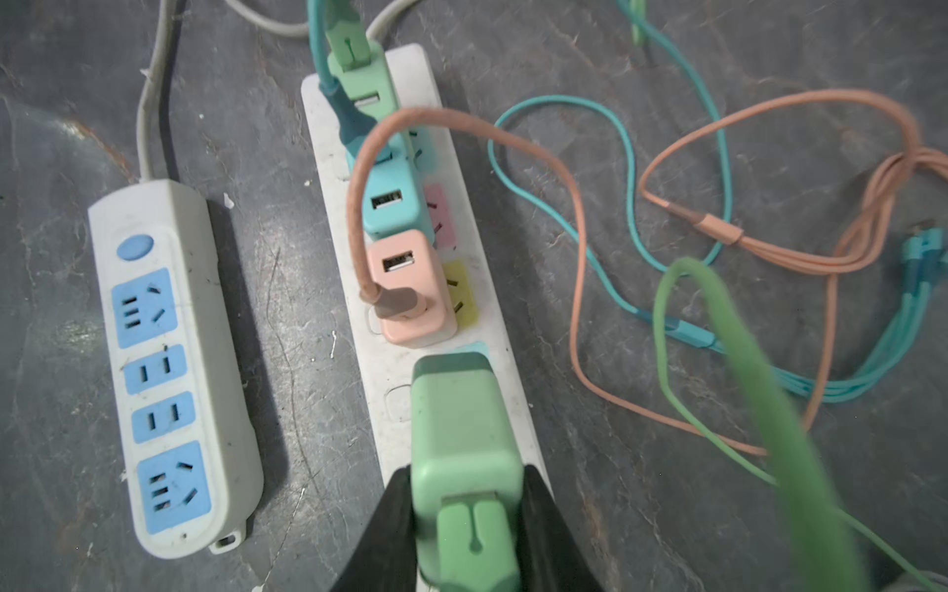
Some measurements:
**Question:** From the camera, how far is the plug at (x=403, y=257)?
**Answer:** about 132 millimeters

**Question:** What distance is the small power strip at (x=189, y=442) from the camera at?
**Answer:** about 169 millimeters

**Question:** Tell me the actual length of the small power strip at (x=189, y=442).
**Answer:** about 188 millimeters

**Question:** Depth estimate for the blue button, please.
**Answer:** about 187 millimeters

